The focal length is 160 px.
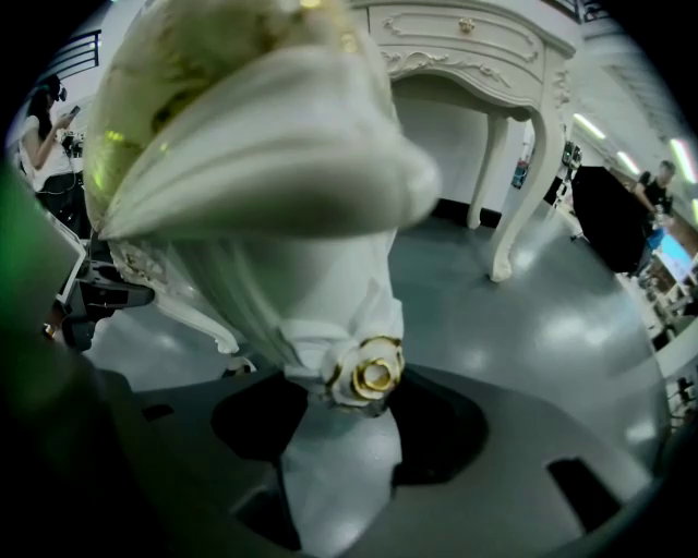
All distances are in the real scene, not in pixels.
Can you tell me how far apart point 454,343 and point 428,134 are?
806 mm

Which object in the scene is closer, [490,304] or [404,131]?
[490,304]

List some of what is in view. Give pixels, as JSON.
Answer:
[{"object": "table", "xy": [480, 43]}]

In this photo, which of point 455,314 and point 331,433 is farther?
point 455,314

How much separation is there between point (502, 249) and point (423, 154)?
52.1 cm

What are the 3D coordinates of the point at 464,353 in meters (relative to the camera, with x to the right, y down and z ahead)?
(0.284, 0.183, 0.344)

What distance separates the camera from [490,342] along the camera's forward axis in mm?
348

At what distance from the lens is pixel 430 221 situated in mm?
740

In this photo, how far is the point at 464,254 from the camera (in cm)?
57.2

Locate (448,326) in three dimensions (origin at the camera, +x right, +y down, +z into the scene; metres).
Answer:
(0.264, 0.123, 0.396)

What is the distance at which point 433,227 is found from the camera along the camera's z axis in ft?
2.314

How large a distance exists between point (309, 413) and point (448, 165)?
100.8 centimetres

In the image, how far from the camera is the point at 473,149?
0.499m

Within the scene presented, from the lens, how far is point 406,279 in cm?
51.1

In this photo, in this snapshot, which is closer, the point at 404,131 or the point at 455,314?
the point at 455,314

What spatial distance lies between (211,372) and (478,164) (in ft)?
4.078

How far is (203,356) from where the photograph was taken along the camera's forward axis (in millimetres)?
358

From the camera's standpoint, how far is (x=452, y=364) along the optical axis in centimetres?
33.2
